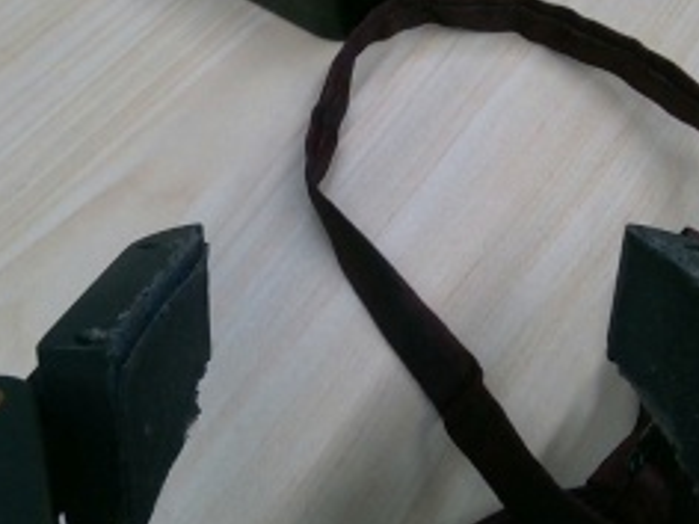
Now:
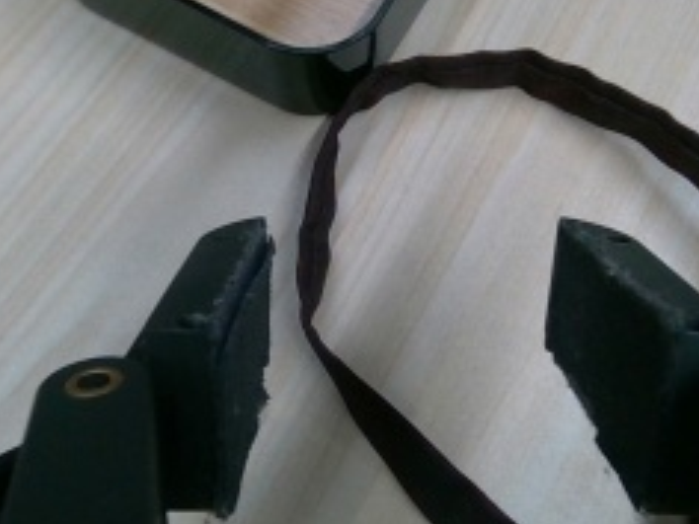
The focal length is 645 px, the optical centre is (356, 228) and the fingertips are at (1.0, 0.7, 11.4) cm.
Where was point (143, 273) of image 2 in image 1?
[181, 146]
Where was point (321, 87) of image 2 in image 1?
[343, 7]
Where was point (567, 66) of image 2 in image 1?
[555, 7]
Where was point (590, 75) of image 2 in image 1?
[575, 14]
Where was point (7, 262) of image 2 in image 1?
[75, 129]
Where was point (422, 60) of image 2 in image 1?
out of view
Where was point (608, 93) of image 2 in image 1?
[590, 30]
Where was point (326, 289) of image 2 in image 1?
[331, 169]
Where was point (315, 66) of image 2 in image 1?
out of view
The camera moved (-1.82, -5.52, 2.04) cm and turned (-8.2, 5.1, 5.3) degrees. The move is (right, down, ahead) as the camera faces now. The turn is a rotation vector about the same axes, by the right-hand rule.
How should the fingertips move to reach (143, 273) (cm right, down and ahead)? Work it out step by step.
In image 1: (181, 146)
Lens distortion: small
Without the rotation = (181, 146) rotated by (8.2, -5.1, -5.3) degrees = (100, 66)
Shift in y = 66 - 273 = -207 px
Pixels from centre = 66 - 228 = -162 px
Depth = (focal length × move down - pixels from centre × move ahead) / shift = (645 × (-5.52) - (-162) × 2.04) / (-207) = (-3560.4 - (-330.48)) / (-207) = -3229.92 / (-207) = 15.6 cm
Right of the camera = (x - centre x) × depth / focal length = (143 - 356) × 15.6 / 645 = -5.2 cm
Down from the camera = (y - centre y) × depth / focal length = (273 - 228) × 15.6 / 645 = 1.1 cm
Offset = (right, down, depth) - fingertips = (-5.2, 1.1, 15.6) - (1.0, 0.7, 11.4) = (-6.2, 0.4, 4.2) cm
Between the fingers? no
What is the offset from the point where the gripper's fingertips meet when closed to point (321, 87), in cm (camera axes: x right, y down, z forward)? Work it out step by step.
In image 1: (343, 7)
Lens distortion: small
Without the rotation = (343, 7) rotated by (8.2, -5.1, -5.3) degrees = (256, -99)
Shift in y = -99 - 87 = -186 px
Pixels from centre = -99 - 228 = -327 px
Depth = (focal length × move down - pixels from centre × move ahead) / shift = (645 × (-5.52) - (-327) × 2.04) / (-186) = (-3560.4 - (-667.08)) / (-186) = -2893.32 / (-186) = 15.6 cm
Right of the camera = (x - centre x) × depth / focal length = (321 - 356) × 15.6 / 645 = -0.8 cm
Down from the camera = (y - centre y) × depth / focal length = (87 - 228) × 15.6 / 645 = -3.4 cm
Offset = (right, down, depth) - fingertips = (-0.8, -3.4, 15.6) - (1.0, 0.7, 11.4) = (-1.8, -4.1, 4.2) cm
Between the fingers? no
